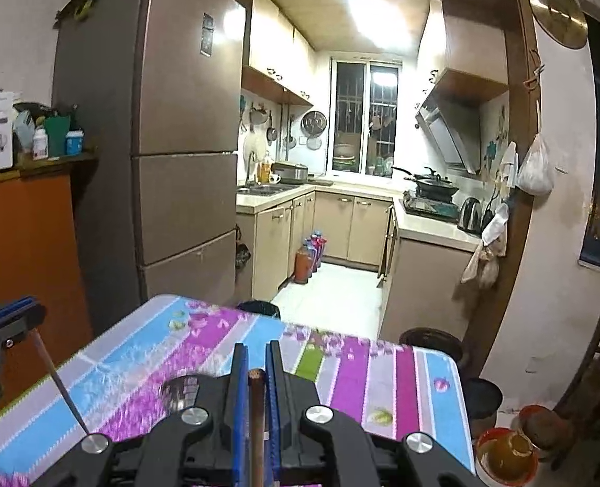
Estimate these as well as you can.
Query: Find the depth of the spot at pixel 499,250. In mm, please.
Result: 1282 millimeters
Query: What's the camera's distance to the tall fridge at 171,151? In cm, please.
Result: 95.8 centimeters
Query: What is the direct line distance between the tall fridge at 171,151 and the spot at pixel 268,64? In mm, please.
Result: 1482 millimeters
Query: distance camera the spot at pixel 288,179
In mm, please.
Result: 3089 millimeters
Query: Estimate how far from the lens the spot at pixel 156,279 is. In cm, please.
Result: 98.7 centimeters
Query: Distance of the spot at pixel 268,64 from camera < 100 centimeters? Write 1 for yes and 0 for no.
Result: 0
